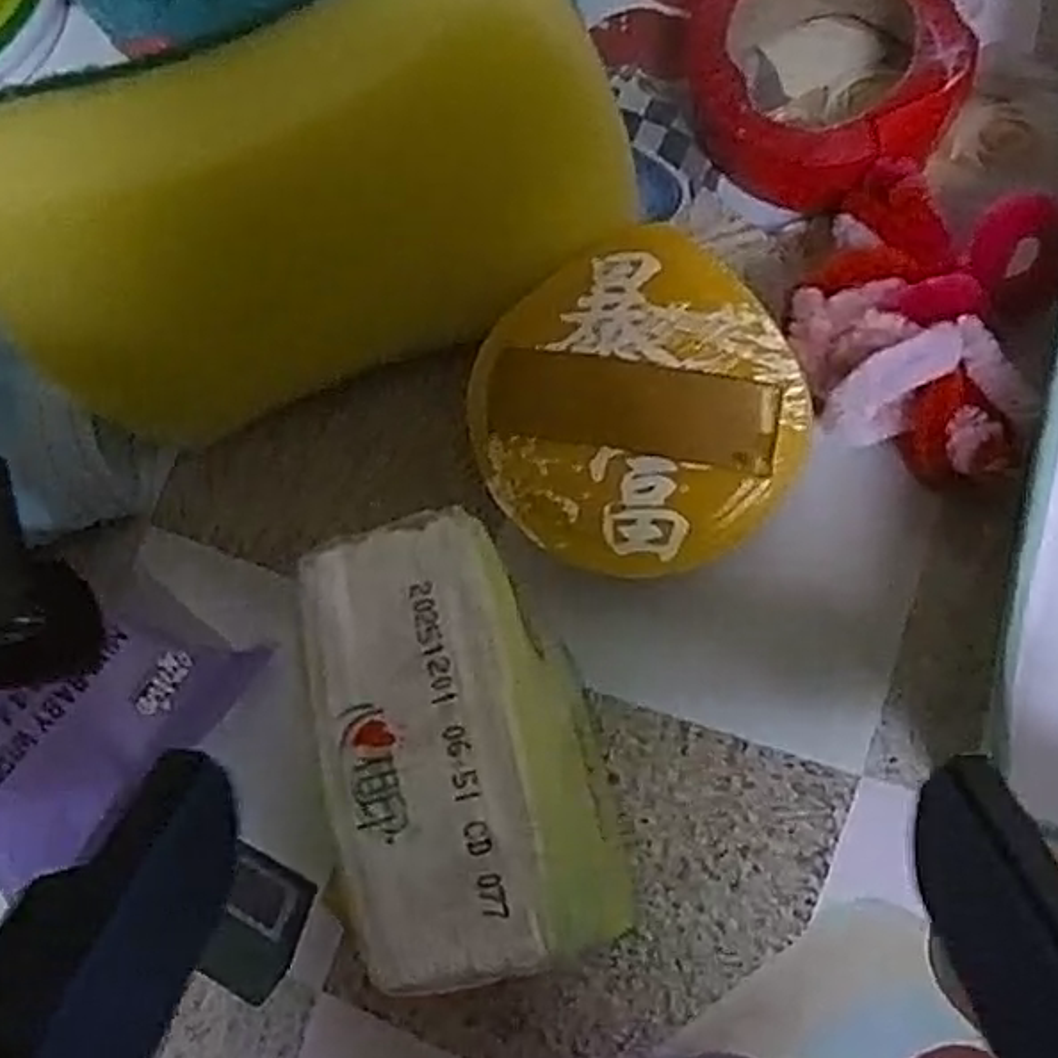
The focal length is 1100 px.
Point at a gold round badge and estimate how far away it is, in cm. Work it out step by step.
Position in the image: (645, 408)
Edges: (509, 523), (763, 310)
Size in pixels = sqrt((763 - 509)^2 + (523 - 310)^2) = 331 px
Real size: about 5.0 cm
Depth = focal length * real size / size in pixels = 1100 * 5.0 / 331 = 16.6 cm
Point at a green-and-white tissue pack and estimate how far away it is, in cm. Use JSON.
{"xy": [458, 765], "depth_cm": 10.3}
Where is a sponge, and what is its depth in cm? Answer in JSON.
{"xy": [280, 212], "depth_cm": 14.0}
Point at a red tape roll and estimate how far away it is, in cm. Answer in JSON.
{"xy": [832, 141], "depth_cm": 17.5}
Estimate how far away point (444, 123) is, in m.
0.135
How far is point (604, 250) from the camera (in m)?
0.166
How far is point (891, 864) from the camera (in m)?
0.148
